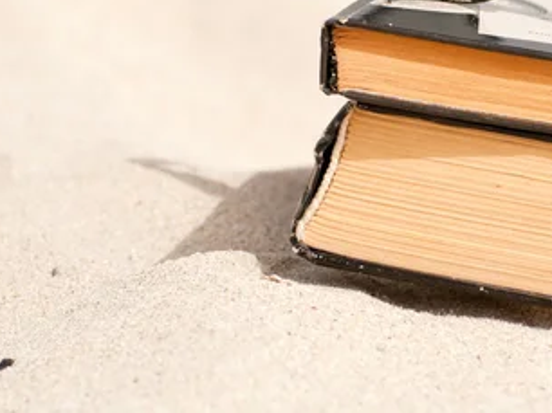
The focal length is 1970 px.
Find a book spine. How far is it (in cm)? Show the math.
Pixel: (318, 172)
Opposite edges: (293, 249), (347, 103)
Apparent span = √((347 − 293)² + (249 − 103)²) = 156 px
True span ≈ 4.1 cm
Depth = focal length × true span ÷ apparent span = 1970 × 4.1 ÷ 156 = 51.8 cm
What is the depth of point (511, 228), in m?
0.51
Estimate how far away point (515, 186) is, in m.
0.51
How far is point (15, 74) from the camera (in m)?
0.75
